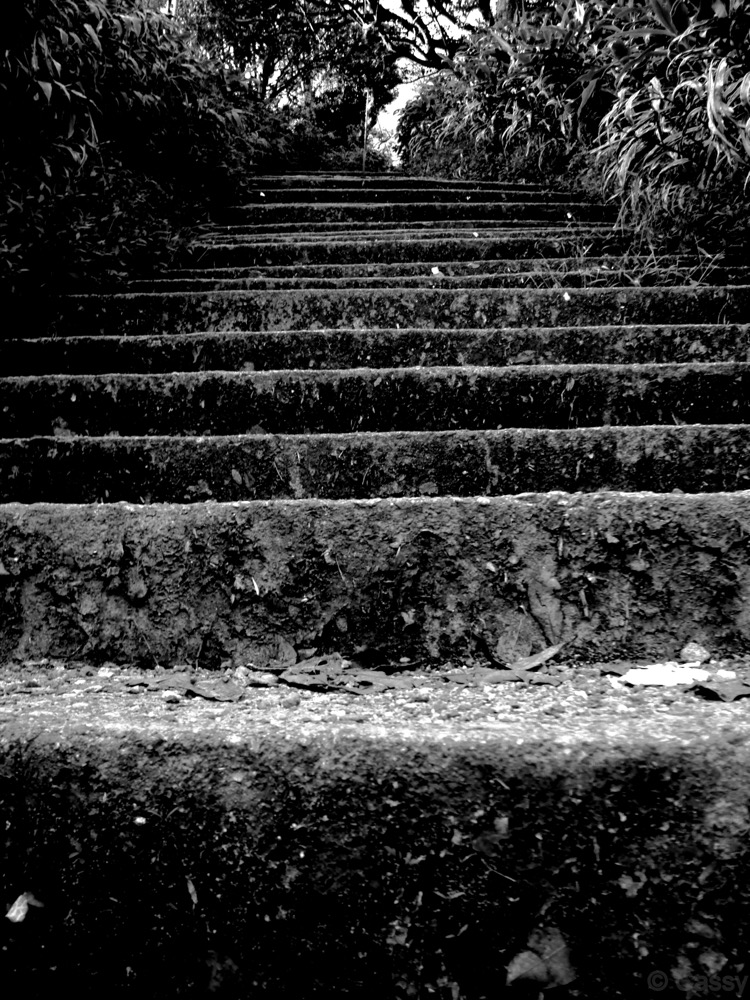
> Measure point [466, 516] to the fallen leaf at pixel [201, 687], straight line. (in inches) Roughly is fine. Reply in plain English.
The vector from point [466, 516] to the fallen leaf at pixel [201, 687] has a length of 10 inches.
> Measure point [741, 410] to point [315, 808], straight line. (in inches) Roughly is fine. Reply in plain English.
The vector from point [741, 410] to point [315, 808] has a length of 28 inches.
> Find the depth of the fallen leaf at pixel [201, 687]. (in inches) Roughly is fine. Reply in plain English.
The image puts the fallen leaf at pixel [201, 687] at a depth of 25 inches.
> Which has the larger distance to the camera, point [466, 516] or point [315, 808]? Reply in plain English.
Comparing how far point [466, 516] and point [315, 808] are from the camera, the farther is point [466, 516].
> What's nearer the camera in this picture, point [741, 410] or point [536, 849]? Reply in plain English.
In the depth comparison of point [741, 410] and point [536, 849], the closer one is point [536, 849].
